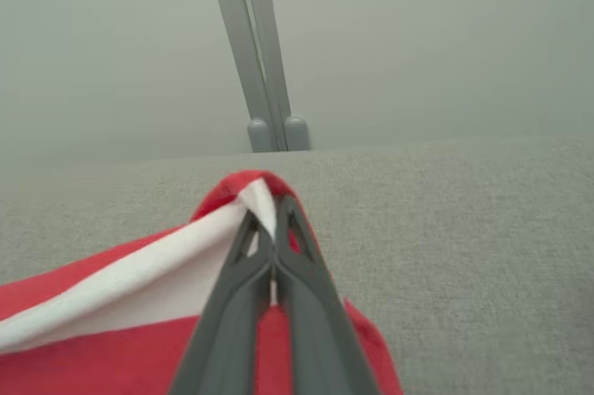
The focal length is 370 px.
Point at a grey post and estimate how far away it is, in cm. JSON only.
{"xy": [248, 46], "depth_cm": 57.5}
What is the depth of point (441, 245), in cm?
24.1
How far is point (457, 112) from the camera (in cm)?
57.7
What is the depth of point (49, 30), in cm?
61.5
